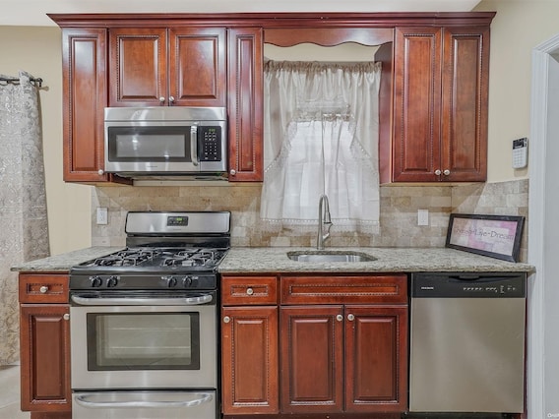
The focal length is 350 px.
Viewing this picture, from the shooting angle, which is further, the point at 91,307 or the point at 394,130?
the point at 394,130

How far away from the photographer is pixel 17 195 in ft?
8.02

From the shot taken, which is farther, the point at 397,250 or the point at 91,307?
the point at 397,250

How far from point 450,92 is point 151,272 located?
205 centimetres

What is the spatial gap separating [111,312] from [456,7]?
2841mm

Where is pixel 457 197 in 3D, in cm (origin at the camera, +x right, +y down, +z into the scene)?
(126, -9, 252)

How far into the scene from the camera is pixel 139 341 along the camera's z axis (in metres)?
1.80

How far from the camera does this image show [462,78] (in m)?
2.18

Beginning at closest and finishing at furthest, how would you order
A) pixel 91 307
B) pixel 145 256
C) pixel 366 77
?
1. pixel 91 307
2. pixel 145 256
3. pixel 366 77

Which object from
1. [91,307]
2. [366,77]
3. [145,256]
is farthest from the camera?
[366,77]

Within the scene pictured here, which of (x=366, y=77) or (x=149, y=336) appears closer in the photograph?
(x=149, y=336)

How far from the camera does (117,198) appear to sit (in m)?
2.52

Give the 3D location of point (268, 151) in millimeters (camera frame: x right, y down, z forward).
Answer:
(-84, -417, 2512)

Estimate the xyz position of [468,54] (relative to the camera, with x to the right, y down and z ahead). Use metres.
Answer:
(1.16, -0.95, 2.18)

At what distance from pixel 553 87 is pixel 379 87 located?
100 centimetres

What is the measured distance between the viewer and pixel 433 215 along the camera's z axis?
2586 mm

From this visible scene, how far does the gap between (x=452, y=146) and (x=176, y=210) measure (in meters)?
1.89

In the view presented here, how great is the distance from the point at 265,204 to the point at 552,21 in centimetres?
185

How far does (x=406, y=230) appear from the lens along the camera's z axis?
2589mm

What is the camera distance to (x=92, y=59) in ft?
6.95

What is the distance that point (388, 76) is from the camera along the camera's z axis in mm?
2329

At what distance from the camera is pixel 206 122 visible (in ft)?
6.82

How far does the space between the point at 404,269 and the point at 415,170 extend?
2.26 feet
